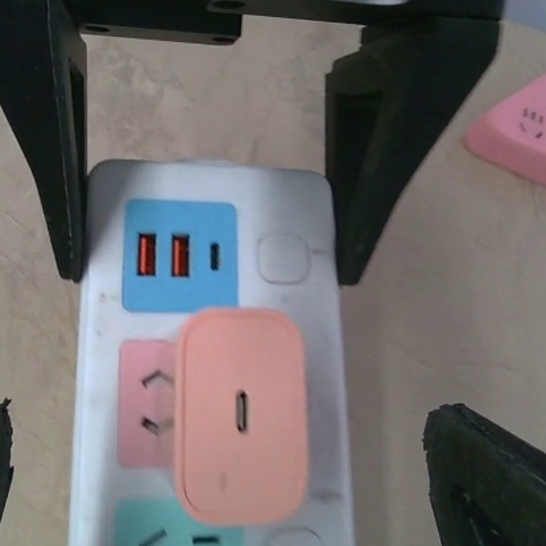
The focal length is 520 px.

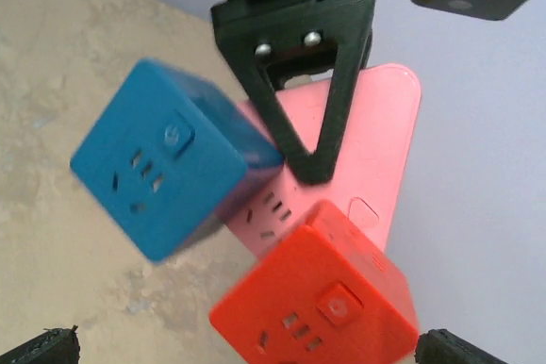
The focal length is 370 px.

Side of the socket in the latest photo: right.
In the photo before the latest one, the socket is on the left.
